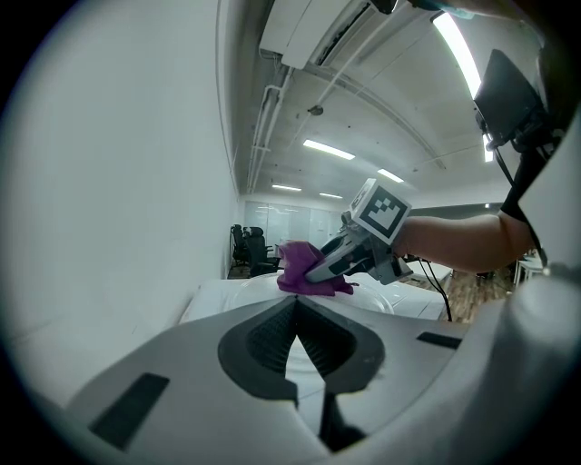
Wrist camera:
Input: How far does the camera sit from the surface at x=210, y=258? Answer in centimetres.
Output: 129.3 cm
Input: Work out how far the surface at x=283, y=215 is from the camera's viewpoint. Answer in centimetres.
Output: 542.8 cm
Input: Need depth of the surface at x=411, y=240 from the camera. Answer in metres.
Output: 0.181 m
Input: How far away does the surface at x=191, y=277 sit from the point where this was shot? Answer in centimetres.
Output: 74.2 cm
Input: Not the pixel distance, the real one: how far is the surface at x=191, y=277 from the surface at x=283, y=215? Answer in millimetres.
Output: 4781 mm
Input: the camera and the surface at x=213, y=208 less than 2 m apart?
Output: yes
